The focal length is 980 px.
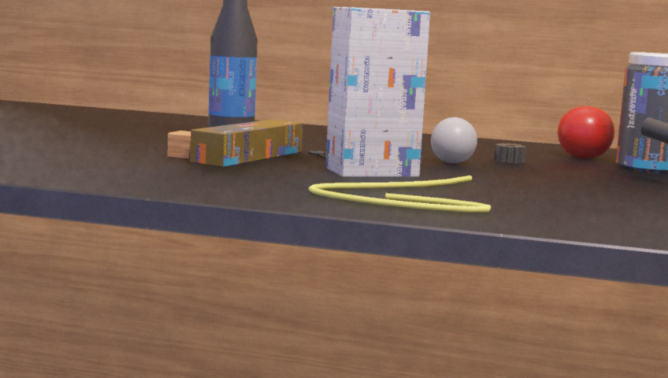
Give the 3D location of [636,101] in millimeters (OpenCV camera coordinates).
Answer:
(373, -108, 1215)

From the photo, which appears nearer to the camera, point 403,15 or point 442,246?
point 442,246

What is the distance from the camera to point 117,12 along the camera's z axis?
1842 millimetres

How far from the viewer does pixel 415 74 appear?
1.080m

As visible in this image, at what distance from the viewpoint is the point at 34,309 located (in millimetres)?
1991

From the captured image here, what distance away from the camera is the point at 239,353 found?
189.2 cm

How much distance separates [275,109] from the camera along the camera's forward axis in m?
1.795

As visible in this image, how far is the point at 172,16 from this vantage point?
1816 millimetres

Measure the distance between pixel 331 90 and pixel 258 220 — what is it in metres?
0.275

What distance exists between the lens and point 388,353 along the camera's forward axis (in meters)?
1.816

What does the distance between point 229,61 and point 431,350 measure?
30.86 inches

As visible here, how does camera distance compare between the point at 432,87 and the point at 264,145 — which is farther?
the point at 432,87

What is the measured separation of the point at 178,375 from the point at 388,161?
1.002 metres

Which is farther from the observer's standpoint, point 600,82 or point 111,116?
point 600,82

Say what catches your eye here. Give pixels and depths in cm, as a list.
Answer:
- ball (454, 140): 118.7 cm
- block (179, 144): 114.6 cm
- box (245, 142): 113.5 cm

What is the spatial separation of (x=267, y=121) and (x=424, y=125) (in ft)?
1.816

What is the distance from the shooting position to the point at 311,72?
1767 millimetres

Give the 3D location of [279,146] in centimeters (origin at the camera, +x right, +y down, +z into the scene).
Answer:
(-6.7, -5.2, 120.1)
